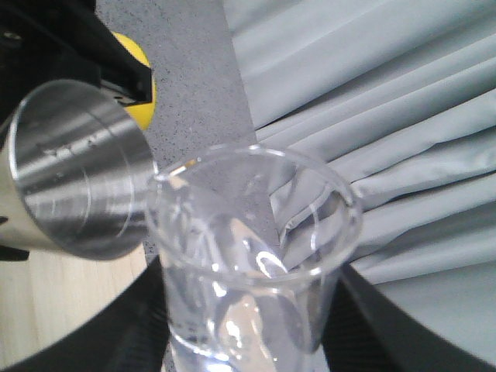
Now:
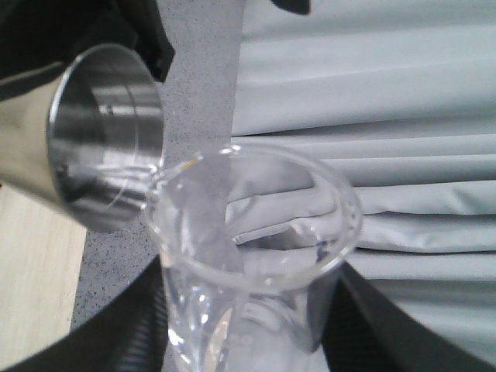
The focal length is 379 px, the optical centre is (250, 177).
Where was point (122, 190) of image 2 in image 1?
[128, 215]
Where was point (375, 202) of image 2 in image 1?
[419, 140]
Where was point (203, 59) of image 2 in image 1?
[200, 68]
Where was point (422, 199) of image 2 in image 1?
[468, 118]
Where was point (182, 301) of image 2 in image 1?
moved
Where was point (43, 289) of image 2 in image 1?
hidden
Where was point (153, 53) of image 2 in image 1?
[131, 78]
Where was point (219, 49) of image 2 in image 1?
[213, 53]
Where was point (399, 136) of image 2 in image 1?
[421, 64]
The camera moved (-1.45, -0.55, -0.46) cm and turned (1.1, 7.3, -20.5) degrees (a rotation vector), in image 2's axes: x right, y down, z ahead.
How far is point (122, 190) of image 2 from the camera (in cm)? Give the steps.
Same point in image 1: (128, 215)
Lens distortion: small
With the camera's turn undone = (128, 215) rotated by (-1.1, -7.3, 20.5) degrees = (66, 168)
Disparity in x = 66 - 122 = -56 px
Pixels from centre = 66 - 250 = -184 px
Depth = (focal length * move right - pixels from centre * move ahead) / disparity = (379 * (-1.45) - (-184) * (-0.46)) / (-56) = (-549.55 - 84.64) / (-56) = -634.19 / (-56) = 11.3 cm
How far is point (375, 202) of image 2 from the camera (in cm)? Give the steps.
Same point in image 1: (419, 140)
Lens distortion: small
With the camera's turn undone = (419, 140) rotated by (-1.1, -7.3, 20.5) degrees = (366, 199)
Disparity in x = 366 - 375 = -9 px, too small to triangulate
Depth: about 53.7 cm
